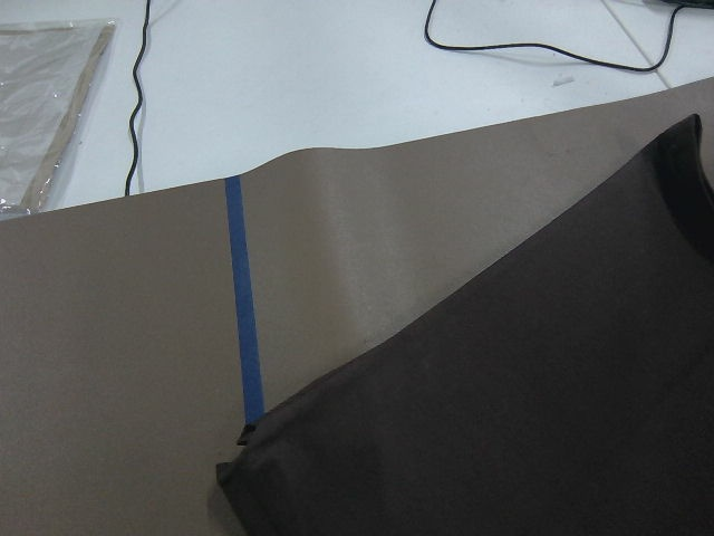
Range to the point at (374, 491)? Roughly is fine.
9 inches
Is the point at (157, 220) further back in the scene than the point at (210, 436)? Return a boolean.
true
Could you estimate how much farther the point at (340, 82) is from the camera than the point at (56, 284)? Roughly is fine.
9 inches
